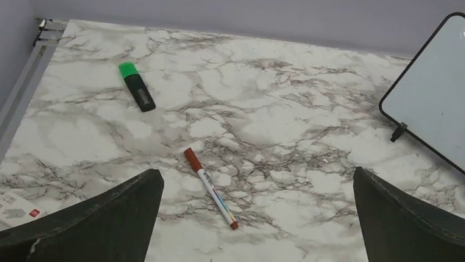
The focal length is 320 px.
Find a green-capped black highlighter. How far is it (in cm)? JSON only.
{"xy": [133, 80], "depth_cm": 52.2}
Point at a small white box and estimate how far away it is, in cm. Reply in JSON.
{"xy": [15, 210], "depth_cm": 36.6}
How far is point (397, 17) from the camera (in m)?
0.70
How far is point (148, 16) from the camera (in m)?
0.63
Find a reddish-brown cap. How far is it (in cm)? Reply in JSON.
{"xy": [190, 155], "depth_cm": 46.7}
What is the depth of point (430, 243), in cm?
7.9
